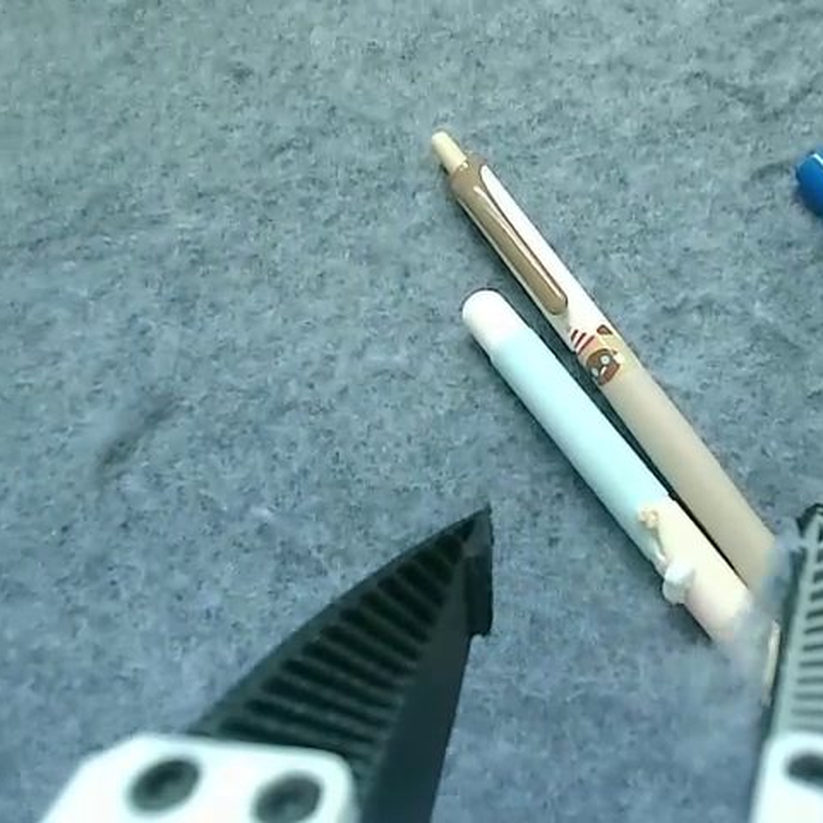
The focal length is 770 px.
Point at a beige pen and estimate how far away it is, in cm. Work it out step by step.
Pixel: (642, 403)
Edge pixels: (433, 135), (768, 570)
Apparent span = sqrt((768 - 433)^2 + (570 - 135)^2) = 549 px
Physical span: about 12.8 cm
Depth = focal length * physical span / apparent span = 770 * 12.8 / 549 = 18.0 cm
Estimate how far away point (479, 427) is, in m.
0.18
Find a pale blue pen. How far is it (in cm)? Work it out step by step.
Pixel: (698, 578)
Edge pixels: (469, 297), (734, 628)
Apparent span = sqrt((734 - 469)^2 + (628 - 297)^2) = 424 px
Physical span: about 9.1 cm
Depth = focal length * physical span / apparent span = 770 * 9.1 / 424 = 16.5 cm
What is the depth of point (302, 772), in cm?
7.3
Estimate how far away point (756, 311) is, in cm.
17.3
